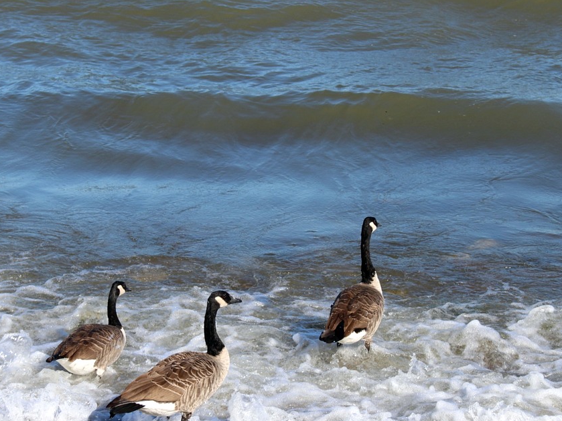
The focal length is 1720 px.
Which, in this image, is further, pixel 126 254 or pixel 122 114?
pixel 122 114

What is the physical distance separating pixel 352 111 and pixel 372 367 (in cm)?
1632

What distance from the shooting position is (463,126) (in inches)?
1255

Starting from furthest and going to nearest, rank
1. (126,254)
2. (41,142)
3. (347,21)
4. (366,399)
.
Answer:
(347,21)
(41,142)
(126,254)
(366,399)

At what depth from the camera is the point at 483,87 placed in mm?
34326

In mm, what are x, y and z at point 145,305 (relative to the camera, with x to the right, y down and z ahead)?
(-1529, 1075, 19451)

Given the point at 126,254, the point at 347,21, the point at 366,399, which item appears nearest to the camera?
the point at 366,399

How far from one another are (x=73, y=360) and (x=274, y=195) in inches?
455

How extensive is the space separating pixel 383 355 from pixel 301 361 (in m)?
0.84

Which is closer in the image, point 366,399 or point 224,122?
point 366,399

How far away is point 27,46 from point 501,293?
70.6 feet

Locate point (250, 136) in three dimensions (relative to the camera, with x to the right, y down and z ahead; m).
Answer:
(-0.57, -1.38, 31.94)

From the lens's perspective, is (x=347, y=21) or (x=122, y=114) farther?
(x=347, y=21)

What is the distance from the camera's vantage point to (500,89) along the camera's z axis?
111ft

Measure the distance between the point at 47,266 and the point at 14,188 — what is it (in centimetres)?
582

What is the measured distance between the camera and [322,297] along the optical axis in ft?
66.0

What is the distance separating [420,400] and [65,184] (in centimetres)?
1332

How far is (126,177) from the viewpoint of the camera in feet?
93.6

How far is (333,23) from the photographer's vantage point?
40.7 m

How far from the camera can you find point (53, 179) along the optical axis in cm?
2809

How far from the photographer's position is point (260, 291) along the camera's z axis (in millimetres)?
20430

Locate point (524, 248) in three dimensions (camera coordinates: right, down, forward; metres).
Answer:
(3.19, 0.50, 22.67)

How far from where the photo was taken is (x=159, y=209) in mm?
25412
